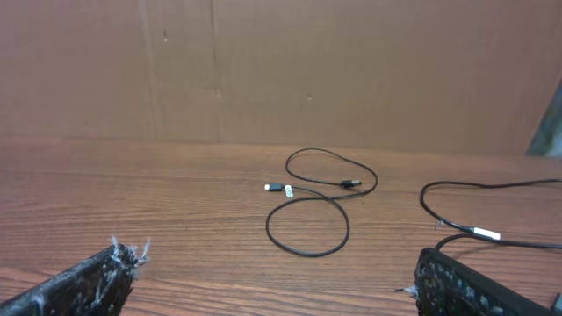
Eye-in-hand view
which is deeper the spot at pixel <177, 201> or the spot at pixel <133, 111> Answer: The spot at pixel <133, 111>
depth of the spot at pixel <436, 210> relative to the spot at pixel <73, 294>, how much more
Round it. Answer: About 0.36 m
I want to know how far the spot at pixel <44, 46> is from the camera. Round it. Answer: About 0.58 m
